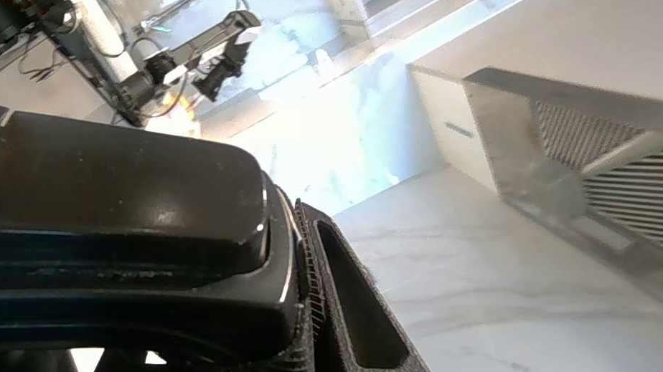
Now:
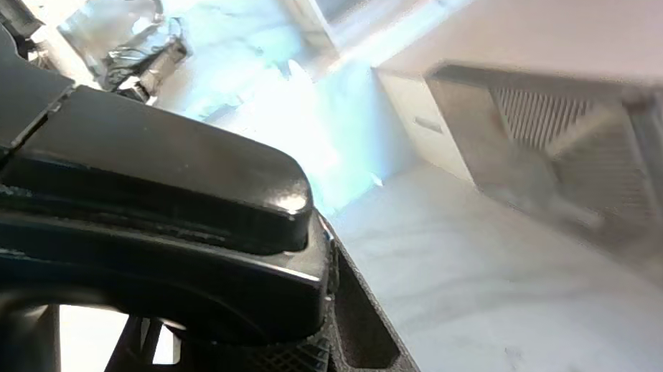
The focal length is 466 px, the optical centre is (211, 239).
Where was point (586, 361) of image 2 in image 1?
out of view
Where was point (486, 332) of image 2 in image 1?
[496, 344]
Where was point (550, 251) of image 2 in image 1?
[569, 270]
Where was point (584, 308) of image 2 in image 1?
[599, 331]
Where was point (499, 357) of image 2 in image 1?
[507, 370]
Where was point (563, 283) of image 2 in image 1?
[580, 303]
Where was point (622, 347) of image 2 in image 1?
out of view
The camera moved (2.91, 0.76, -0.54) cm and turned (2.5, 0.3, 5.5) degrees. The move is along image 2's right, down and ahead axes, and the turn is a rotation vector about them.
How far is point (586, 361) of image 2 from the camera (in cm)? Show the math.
In image 1: out of view, so can't triangulate
Depth by eye ≈ 64.8 cm
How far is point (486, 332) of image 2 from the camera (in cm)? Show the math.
In image 1: (496, 344)
Lens distortion: small
With the camera's turn undone = (496, 344) rotated by (-2.5, -0.3, -5.5) degrees = (505, 337)
Disparity in x = 505 - 486 = 19 px
Pixels from centre = 505 - 211 = 294 px
Depth = (focal length × move right - pixels from centre × move ahead) / disparity = (466 × 2.91 - 294 × (-0.54)) / 19 = (1356.06 - (-158.76)) / 19 = 1514.82 / 19 = 79.7 cm
